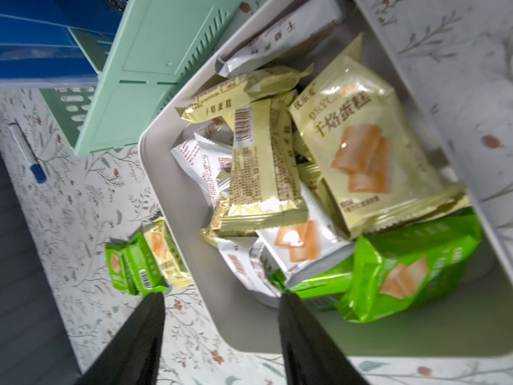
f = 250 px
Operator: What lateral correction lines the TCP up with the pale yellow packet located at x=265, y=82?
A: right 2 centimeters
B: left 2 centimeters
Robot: A
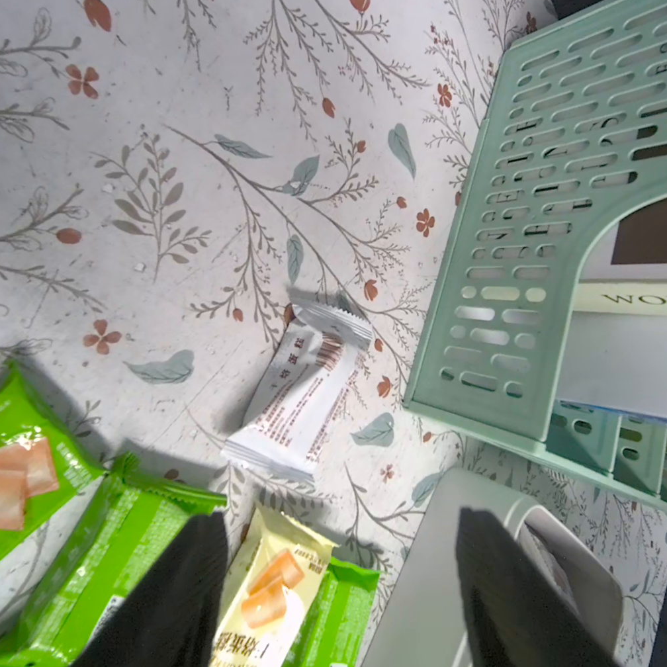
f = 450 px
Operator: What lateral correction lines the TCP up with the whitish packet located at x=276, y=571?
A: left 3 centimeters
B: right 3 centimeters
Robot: A
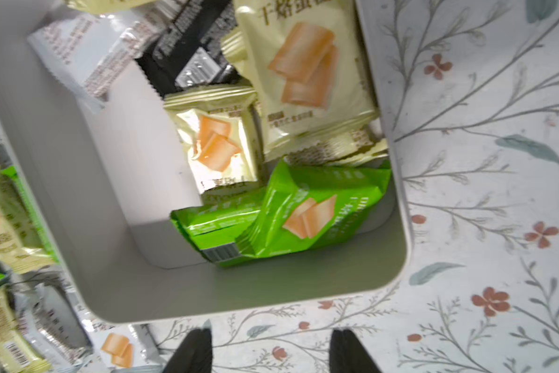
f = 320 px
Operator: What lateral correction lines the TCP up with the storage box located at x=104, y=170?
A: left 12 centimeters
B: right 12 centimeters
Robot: A
